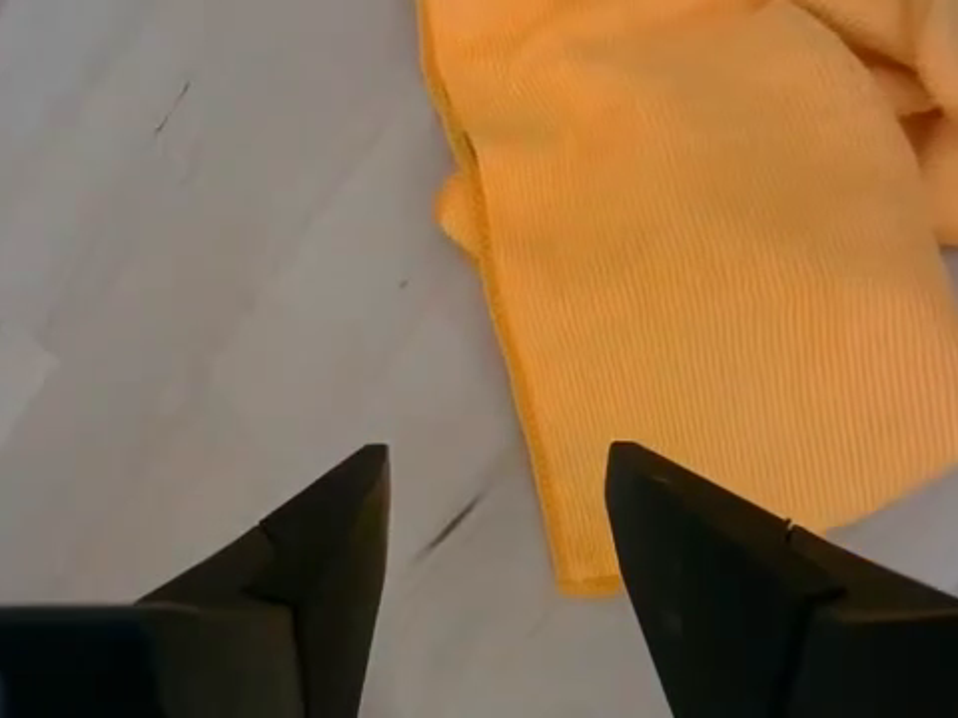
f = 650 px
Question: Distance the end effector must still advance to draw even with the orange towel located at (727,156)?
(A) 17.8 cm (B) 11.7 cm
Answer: B

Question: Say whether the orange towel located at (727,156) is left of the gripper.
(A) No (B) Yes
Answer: A

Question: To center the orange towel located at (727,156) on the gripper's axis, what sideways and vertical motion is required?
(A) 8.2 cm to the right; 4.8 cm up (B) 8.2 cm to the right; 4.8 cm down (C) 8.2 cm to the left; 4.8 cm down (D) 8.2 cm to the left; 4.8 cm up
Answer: A

